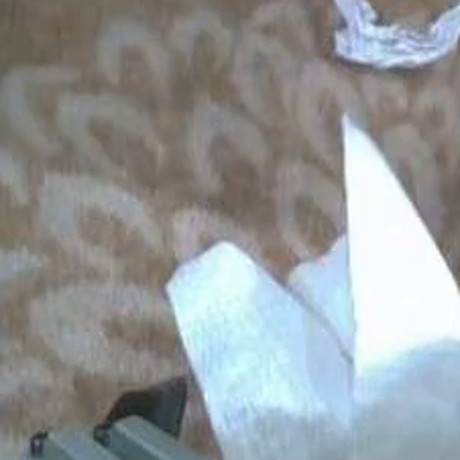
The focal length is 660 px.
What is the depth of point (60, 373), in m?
0.249
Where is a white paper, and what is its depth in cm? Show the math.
Pixel: (375, 45)
Endpoints: (345, 25), (458, 37)
Size in pixels = √((458 − 345)² + (37 − 25)²) = 114 px
Physical size ≈ 6.4 cm
Depth = focal length × physical size / size in pixels = 660 × 6.4 / 114 = 37.1 cm
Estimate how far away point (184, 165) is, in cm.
31.4
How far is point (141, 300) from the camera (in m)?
0.271
